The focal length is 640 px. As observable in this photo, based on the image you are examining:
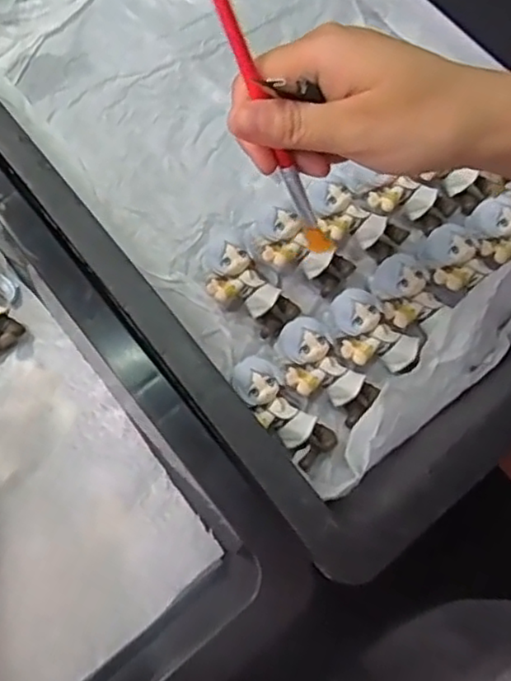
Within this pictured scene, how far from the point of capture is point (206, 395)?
280 mm

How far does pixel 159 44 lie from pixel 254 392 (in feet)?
0.805

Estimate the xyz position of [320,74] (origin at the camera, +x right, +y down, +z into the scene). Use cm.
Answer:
(2.4, -10.4, 24.7)

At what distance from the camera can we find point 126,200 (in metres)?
0.386

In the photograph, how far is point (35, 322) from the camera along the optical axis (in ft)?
1.091

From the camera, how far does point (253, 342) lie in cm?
37.2

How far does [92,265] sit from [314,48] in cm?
13.2

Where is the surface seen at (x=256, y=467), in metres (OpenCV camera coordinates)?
(-0.002, 0.050, 0.275)

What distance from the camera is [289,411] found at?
0.349m

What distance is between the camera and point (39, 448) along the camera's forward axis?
0.318 meters

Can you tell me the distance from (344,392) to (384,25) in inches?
10.26

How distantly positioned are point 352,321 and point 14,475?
19.6cm

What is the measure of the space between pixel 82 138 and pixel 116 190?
0.144 feet

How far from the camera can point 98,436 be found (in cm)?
32.2

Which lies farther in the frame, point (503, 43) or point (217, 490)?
point (503, 43)

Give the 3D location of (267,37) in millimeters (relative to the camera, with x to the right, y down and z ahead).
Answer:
(7, -214, 438)

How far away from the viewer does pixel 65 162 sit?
0.383m

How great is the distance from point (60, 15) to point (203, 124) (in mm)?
134

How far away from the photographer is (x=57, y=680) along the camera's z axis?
0.274 metres
